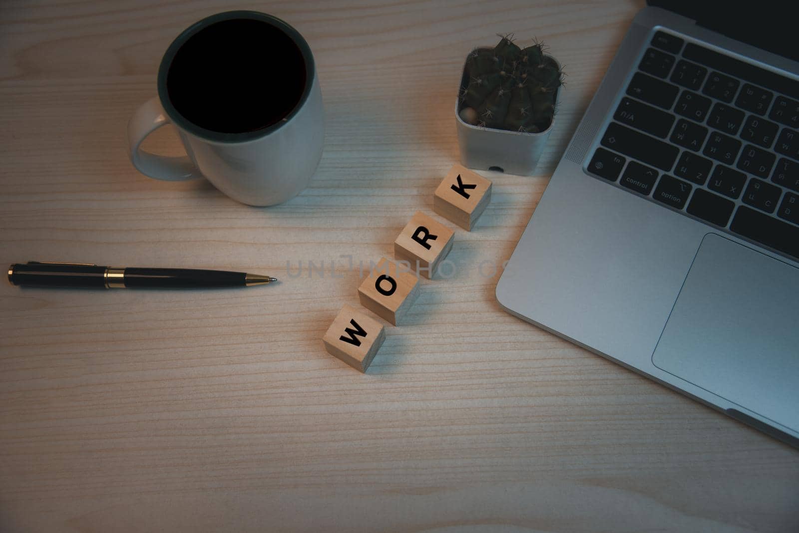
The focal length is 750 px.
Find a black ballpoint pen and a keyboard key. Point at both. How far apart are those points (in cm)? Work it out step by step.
Black ballpoint pen: pixel (126, 278), depth: about 38.5 cm
Keyboard key: pixel (640, 146), depth: about 38.7 cm
Offset in the image plane: about 27.5 cm
Depth offset = 38.7 - 38.5 = 0.2 cm
Straight-line distance = sqrt(offset in the image plane^2 + depth offset^2) = sqrt(27.5^2 + 0.2^2) = 27.5 cm
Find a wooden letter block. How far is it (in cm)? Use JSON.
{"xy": [354, 338], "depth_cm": 36.2}
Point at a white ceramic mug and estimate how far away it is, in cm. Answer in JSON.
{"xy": [233, 150], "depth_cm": 33.6}
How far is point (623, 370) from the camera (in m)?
0.373
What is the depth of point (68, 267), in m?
0.387
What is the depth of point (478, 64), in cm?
36.7
